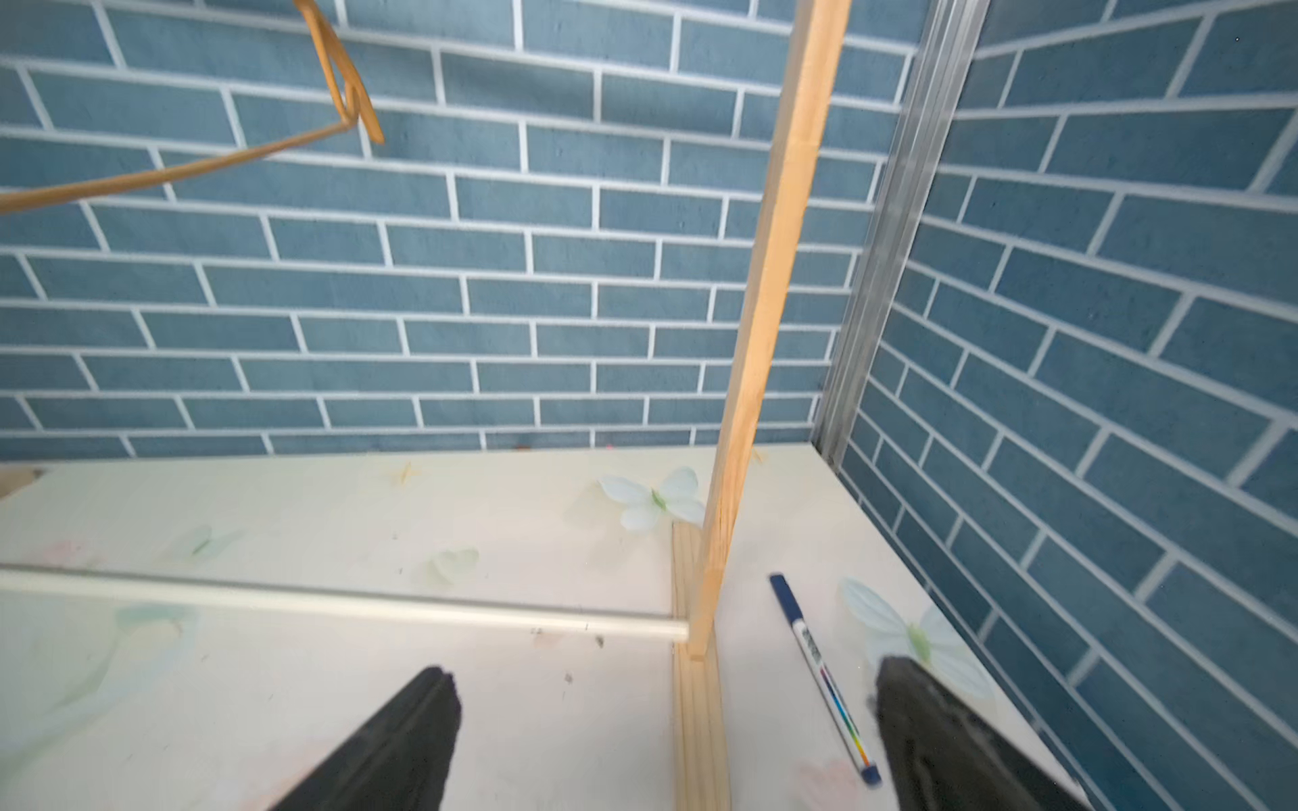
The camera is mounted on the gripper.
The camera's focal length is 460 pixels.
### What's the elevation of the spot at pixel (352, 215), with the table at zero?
It's 21.4 cm up.

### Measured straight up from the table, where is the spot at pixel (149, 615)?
It's 0.0 cm up.

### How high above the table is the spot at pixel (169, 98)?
It's 28.4 cm up.

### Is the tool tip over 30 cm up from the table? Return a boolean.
False.

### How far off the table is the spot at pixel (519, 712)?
Its height is 0.0 cm.

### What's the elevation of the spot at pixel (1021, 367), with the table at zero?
Its height is 16.6 cm.

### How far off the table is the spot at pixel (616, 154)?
Its height is 27.7 cm.

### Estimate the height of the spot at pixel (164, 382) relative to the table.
It's 5.8 cm up.

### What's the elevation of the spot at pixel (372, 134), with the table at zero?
Its height is 27.5 cm.

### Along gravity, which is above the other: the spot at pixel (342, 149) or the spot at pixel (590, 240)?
The spot at pixel (342, 149) is higher.

